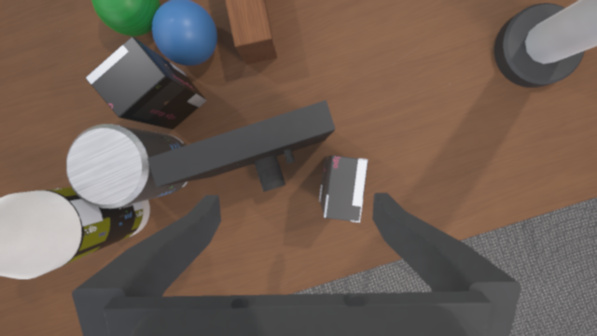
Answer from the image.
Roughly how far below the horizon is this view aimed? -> 88°
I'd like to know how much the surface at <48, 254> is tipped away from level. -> 60°
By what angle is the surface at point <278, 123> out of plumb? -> 90°
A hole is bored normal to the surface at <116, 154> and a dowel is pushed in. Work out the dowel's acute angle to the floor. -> 90°
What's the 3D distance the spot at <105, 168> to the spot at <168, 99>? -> 0.086 meters
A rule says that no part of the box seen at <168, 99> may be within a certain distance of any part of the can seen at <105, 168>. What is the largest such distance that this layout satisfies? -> 0.007 meters
